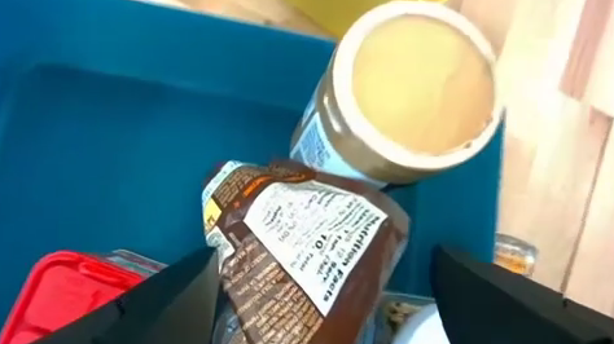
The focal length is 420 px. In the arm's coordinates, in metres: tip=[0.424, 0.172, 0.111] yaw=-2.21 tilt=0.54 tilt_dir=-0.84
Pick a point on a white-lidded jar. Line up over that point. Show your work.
White-lidded jar: pixel (403, 114)
Spot straight below the gripper: (279, 263)
Error right in the picture: about 0.028 m
Error up in the picture: about 0.047 m
Picture right, in the arm's axes = (cos(yaw), sin(yaw)) = (cos(-2.21), sin(-2.21)) = (-0.597, -0.803)
Picture up, in the arm's axes = (-sin(yaw), cos(yaw)) = (0.803, -0.597)
Move = error right * picture right + error up * picture up = 0.028 * (-0.597, -0.803) + 0.047 * (0.803, -0.597) = (0.021, -0.051) m
Goal = tip + move = (0.424, 0.172) + (0.021, -0.051) = (0.445, 0.121) m
Length of the move = sqrt(0.021^2 + (-0.051)^2) = 0.055 m
Lined up to begin with (within 0.02 m)? 0.055 >= 0.02, so no
